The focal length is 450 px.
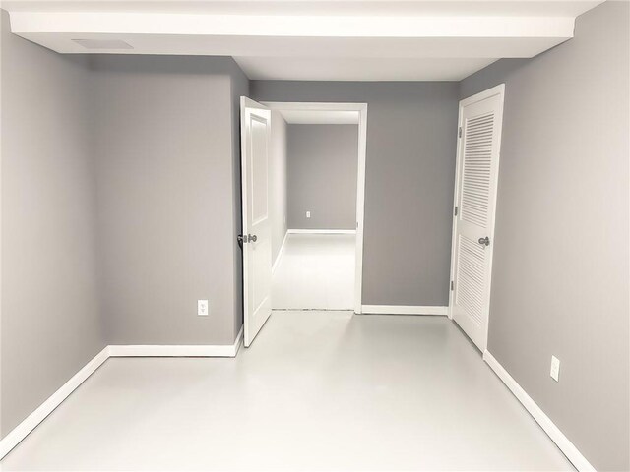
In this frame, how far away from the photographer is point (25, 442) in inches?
89.1

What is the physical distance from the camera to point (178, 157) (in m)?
3.04

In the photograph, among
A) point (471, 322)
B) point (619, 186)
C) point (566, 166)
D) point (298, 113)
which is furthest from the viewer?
point (298, 113)

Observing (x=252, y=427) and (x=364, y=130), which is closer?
(x=252, y=427)

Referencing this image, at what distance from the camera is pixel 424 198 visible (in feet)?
13.3

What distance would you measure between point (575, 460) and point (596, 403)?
13.2 inches

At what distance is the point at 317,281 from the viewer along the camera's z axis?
5.31m

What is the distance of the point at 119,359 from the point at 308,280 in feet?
8.28

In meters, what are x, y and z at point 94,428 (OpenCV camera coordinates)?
(-1.17, 1.02, 2.40)

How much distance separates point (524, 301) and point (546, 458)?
2.82ft

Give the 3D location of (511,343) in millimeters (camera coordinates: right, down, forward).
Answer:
(1241, 681, 2848)

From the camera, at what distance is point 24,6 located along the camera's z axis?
204 cm

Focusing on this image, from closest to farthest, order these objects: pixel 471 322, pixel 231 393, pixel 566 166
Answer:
pixel 566 166 → pixel 231 393 → pixel 471 322

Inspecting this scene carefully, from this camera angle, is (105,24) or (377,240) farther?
(377,240)

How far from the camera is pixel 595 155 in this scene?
2.00 metres

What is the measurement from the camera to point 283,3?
198 centimetres

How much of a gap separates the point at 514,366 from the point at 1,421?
2809 mm

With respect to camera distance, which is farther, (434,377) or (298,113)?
(298,113)

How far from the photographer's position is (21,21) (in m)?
2.11

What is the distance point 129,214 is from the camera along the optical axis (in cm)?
309

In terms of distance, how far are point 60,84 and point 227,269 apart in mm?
1517

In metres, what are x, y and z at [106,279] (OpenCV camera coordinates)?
(-1.47, 0.31, 3.17)

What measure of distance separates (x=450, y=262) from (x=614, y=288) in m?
2.24
